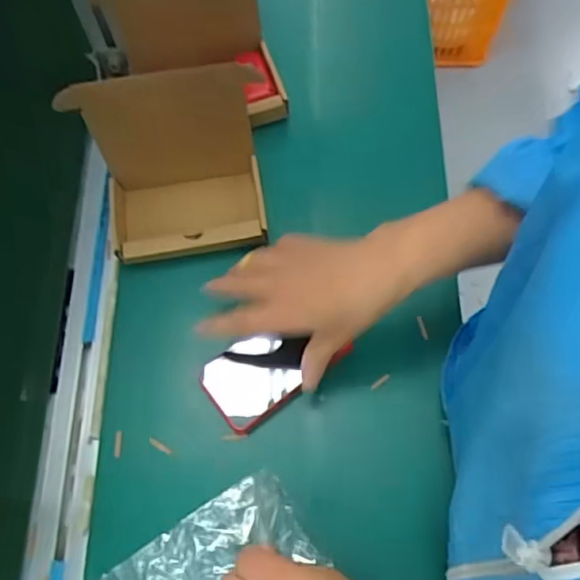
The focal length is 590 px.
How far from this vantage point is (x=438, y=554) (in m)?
0.440

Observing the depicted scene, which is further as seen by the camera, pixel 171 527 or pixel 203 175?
pixel 203 175

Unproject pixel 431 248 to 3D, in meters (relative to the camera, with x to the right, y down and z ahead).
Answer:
(0.090, -0.027, 0.377)

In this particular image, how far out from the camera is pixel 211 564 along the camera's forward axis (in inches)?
17.24

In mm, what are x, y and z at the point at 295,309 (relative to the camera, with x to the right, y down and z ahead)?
(4, 14, 425)

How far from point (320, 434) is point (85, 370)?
20.6 cm

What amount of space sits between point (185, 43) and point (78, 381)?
1.136 ft

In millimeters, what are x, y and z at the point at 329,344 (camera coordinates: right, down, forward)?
(28, 39, 422)

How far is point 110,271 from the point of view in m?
0.526

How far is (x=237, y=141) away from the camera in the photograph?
53.5 cm

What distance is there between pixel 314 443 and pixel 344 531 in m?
0.069

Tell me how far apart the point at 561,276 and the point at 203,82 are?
1.099 ft

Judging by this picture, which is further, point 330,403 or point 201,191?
point 201,191

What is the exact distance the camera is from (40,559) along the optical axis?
44.6 centimetres

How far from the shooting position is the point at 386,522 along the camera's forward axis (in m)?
0.452

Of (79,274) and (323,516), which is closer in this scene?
(323,516)

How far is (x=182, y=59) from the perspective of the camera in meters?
0.612

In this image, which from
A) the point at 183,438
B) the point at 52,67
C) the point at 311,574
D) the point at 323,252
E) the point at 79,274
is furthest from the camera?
the point at 52,67

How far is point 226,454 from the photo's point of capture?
1.545 ft

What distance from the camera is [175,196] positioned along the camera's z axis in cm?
57.5

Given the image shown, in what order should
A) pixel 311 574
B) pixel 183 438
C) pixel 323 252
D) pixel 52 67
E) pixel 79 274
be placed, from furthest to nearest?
pixel 52 67
pixel 79 274
pixel 183 438
pixel 323 252
pixel 311 574

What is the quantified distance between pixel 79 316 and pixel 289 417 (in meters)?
0.207

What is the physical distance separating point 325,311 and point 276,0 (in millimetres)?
434
